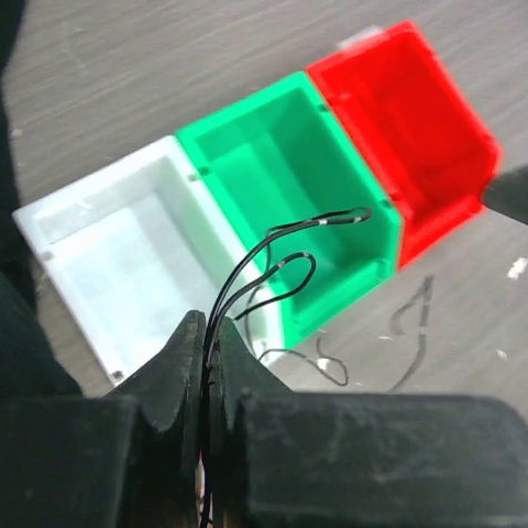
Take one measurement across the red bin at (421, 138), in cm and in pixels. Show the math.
Physical size ≈ 17.8 cm
Edge pixels: (369, 38), (458, 226)
Size in pixels = √((458 − 369)² + (226 − 38)²) = 208 px
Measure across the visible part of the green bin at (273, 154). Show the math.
Physical size ≈ 18.1 cm
Edge pixels: (247, 98), (353, 302)
Size in pixels = √((353 − 247)² + (302 − 98)²) = 230 px
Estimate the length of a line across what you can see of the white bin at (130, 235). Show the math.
Physical size ≈ 11.9 cm
Edge pixels: (64, 298), (217, 207)
Size in pixels = √((217 − 64)² + (298 − 207)²) = 178 px
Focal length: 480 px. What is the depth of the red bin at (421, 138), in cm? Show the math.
Depth = focal length × physical size ÷ size in pixels = 480 × 17.8 ÷ 208 = 41.1 cm
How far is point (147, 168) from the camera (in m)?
0.336
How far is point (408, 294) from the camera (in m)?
0.440
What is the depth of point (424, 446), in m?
0.032
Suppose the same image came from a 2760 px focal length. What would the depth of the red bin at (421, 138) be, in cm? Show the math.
Depth = focal length × physical size ÷ size in pixels = 2760 × 17.8 ÷ 208 = 236.2 cm
